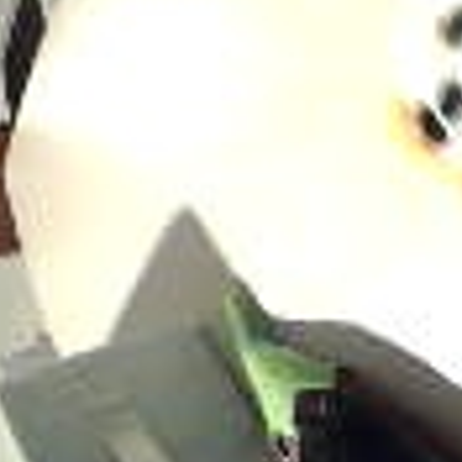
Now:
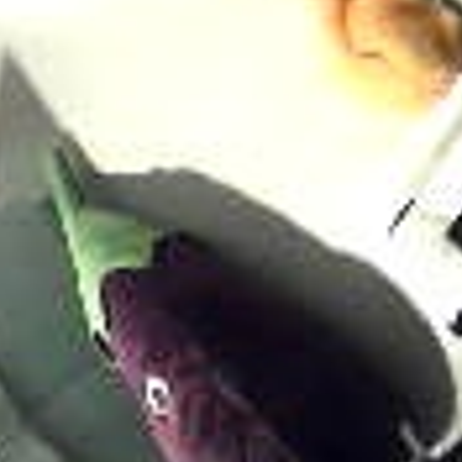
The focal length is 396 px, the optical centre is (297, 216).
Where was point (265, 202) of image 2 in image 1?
[407, 347]
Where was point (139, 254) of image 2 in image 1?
[323, 379]
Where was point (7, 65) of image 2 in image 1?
[186, 217]
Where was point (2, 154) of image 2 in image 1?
[156, 278]
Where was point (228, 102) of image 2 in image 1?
[393, 283]
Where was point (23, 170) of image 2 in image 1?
[180, 298]
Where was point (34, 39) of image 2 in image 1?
[210, 203]
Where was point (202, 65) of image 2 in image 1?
[376, 257]
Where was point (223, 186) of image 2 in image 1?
[379, 336]
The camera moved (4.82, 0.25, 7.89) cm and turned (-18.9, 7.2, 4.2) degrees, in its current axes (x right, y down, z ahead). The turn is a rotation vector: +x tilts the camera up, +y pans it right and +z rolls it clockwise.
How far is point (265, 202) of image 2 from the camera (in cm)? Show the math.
Same point in image 1: (407, 347)
Lens distortion: too large to triangulate
Estimated depth ≈ 14.2 cm
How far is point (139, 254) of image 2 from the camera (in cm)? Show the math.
Same point in image 1: (323, 379)
Lens distortion: too large to triangulate
Estimated depth ≈ 13.7 cm
